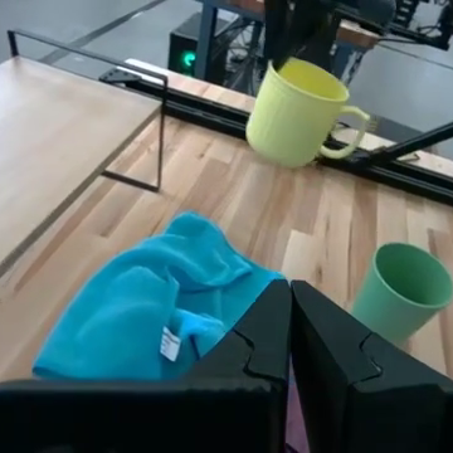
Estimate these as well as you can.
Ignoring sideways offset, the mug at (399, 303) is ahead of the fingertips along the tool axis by 25.2 cm.
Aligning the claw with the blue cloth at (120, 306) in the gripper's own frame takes 15.1 cm left and 15.8 cm down.
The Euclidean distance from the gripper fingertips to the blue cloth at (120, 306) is 34.2 cm.
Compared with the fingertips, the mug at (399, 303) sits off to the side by 12.7 cm right.
